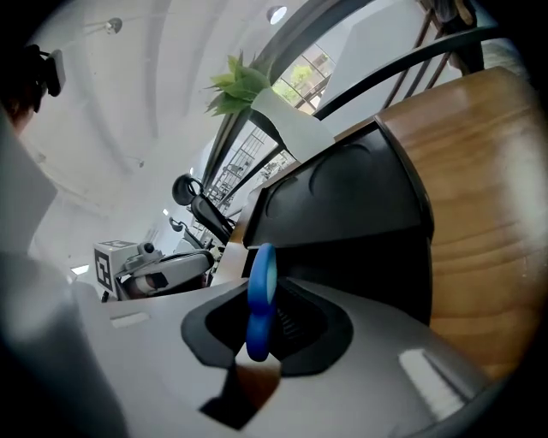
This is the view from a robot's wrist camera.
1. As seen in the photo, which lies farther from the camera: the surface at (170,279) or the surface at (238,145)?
The surface at (238,145)
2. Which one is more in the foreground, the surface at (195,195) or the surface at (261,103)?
The surface at (261,103)
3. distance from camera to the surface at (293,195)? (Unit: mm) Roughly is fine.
198 millimetres
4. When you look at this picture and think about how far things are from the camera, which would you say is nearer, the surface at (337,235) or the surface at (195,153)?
The surface at (337,235)
